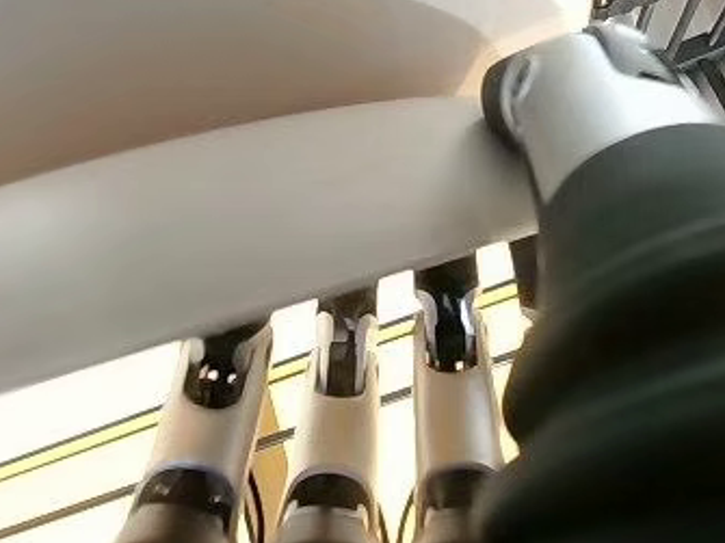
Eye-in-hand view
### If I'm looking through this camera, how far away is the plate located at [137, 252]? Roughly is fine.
4 inches

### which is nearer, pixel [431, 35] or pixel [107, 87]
Pixel [107, 87]

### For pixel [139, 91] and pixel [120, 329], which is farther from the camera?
Pixel [139, 91]

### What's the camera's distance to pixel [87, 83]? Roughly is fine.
5 inches

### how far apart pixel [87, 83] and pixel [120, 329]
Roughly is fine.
3 inches

